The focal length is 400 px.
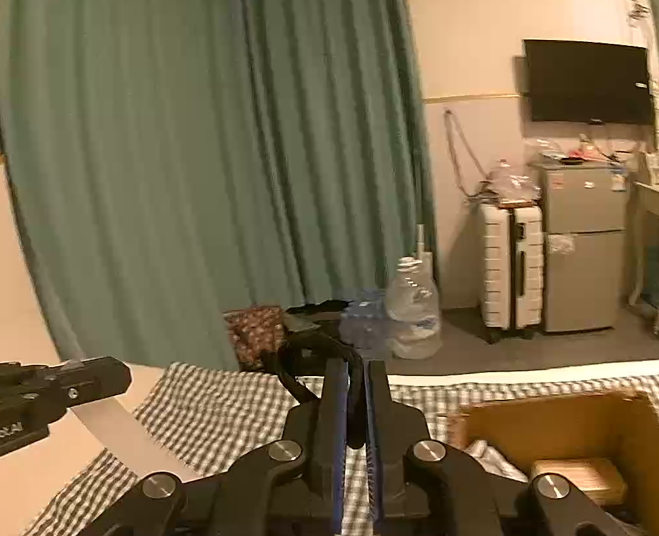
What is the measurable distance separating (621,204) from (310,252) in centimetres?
171.6

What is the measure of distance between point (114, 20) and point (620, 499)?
1.761 meters

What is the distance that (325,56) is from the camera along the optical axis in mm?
2020

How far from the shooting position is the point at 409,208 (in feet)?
7.092

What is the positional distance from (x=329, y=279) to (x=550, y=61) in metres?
1.765

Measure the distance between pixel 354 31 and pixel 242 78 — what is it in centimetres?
67.3

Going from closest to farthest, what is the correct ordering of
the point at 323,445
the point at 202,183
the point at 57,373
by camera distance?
the point at 323,445 < the point at 57,373 < the point at 202,183

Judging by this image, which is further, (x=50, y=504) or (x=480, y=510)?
(x=50, y=504)

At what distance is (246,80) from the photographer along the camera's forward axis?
2.084 metres

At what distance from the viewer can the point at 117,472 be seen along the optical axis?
542 millimetres

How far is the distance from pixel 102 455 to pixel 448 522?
2.411 ft

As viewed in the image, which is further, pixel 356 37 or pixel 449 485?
pixel 356 37

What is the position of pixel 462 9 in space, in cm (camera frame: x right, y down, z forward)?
(66.6, -133.9, 170.1)

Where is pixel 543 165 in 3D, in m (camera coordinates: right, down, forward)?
(0.958, -0.464, 1.602)

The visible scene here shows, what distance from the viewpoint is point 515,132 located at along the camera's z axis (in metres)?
1.824

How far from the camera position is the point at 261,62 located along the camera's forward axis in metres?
2.089

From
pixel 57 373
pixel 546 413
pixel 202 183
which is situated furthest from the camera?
pixel 202 183

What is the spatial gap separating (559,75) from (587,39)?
0.993ft

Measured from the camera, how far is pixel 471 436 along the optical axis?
0.401m

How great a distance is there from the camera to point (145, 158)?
1.333m

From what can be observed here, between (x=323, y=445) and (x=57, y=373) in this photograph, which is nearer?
(x=323, y=445)

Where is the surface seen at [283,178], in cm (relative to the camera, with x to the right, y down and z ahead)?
(-26.9, -51.5, 229.4)

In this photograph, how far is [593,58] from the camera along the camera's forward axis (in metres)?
1.507
